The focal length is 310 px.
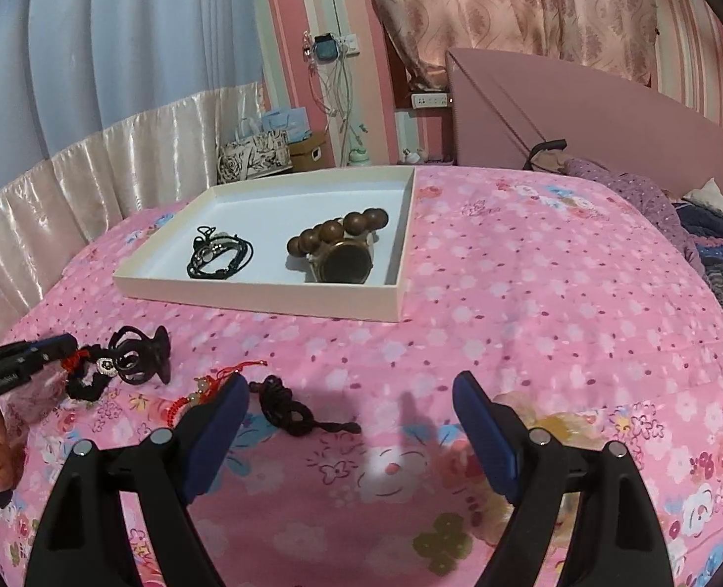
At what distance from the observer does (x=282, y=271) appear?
0.279 metres

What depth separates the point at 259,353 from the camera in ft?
0.673

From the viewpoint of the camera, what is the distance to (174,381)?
19.0 cm

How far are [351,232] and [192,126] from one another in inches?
29.39

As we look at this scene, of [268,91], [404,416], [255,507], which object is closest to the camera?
[255,507]

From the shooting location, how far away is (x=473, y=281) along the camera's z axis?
23.4 cm

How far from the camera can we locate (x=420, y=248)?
0.279 meters

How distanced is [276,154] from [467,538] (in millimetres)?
1024

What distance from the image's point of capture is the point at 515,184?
35.4 centimetres

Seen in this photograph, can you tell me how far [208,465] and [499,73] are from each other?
1.302m

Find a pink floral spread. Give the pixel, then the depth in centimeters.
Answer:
[546, 288], 21.1 centimeters

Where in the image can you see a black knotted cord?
(294, 412)

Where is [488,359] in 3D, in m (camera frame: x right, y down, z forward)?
(0.079, 0.041, 0.177)

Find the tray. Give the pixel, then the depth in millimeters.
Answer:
(259,293), 223 millimeters

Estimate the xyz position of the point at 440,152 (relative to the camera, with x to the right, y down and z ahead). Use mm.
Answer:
(342, -599, 1176)

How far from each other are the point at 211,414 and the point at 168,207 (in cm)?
58.9

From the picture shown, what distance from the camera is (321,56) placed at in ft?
3.090

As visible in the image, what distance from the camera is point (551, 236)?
0.840 feet

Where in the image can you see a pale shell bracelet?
(546, 421)

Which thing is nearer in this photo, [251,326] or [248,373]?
[248,373]

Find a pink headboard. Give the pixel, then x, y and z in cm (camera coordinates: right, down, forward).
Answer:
(571, 124), at (85.6, -67.1, 87.0)

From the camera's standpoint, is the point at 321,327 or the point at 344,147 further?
the point at 344,147
